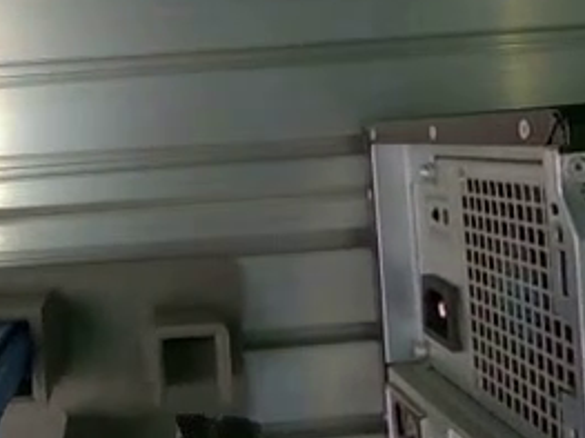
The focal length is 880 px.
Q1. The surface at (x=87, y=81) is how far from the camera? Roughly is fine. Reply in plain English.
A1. Relative to the camera, the surface at (x=87, y=81) sits at a depth of 357 mm.

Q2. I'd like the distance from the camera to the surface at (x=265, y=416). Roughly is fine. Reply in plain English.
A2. The distance between the lens and the surface at (x=265, y=416) is 382 mm.

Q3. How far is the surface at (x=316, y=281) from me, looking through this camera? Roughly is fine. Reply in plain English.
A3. Measured from the camera, the surface at (x=316, y=281) is 381 mm away.

